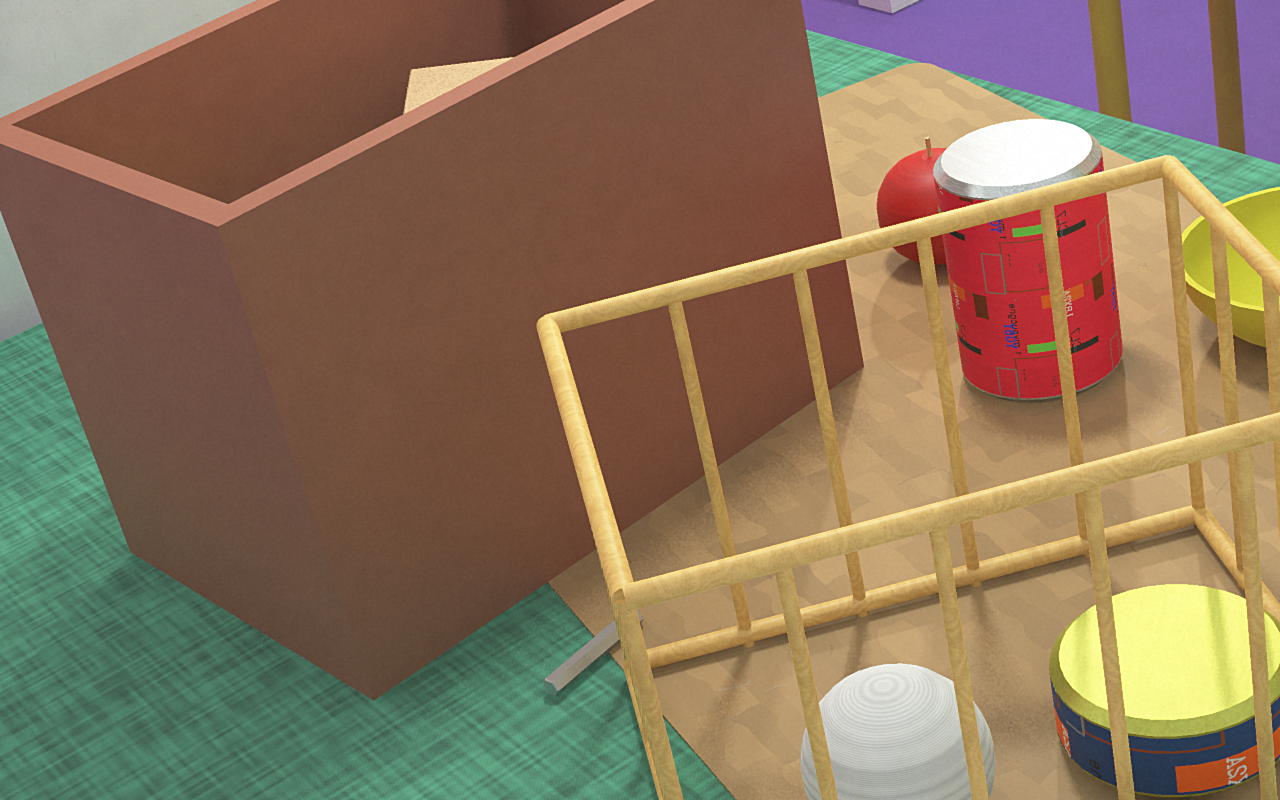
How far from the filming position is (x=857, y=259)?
3.811 feet

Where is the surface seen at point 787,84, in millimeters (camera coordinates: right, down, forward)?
(65, -139, 981)

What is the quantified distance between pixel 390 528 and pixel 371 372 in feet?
0.224

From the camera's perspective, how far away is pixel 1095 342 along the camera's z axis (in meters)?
0.994

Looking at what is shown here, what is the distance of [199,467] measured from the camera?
93.3cm

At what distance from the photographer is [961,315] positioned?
100.5cm

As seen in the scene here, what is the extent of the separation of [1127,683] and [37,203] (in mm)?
483

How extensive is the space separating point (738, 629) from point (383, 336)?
18.3 centimetres

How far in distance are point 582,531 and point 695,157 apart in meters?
0.169

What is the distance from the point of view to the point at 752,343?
100.9cm

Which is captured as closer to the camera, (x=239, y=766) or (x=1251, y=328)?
(x=239, y=766)

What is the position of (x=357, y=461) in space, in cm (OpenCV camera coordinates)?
(-11.1, 2.4, 87.4)

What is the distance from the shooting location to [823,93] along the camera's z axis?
1.361 meters

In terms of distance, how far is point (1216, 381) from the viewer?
99.2 cm

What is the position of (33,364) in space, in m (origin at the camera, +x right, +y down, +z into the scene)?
(-0.343, -0.020, 1.254)

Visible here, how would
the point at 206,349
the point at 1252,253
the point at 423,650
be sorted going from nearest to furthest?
the point at 1252,253
the point at 206,349
the point at 423,650

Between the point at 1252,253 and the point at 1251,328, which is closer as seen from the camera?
the point at 1252,253

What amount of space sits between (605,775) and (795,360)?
0.859ft

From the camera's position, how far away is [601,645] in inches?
35.55

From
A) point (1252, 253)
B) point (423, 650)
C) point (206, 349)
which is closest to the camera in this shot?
point (1252, 253)

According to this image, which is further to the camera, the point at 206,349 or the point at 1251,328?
the point at 1251,328

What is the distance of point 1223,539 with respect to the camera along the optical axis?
2.874 ft

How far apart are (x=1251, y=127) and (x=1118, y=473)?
2.029 metres
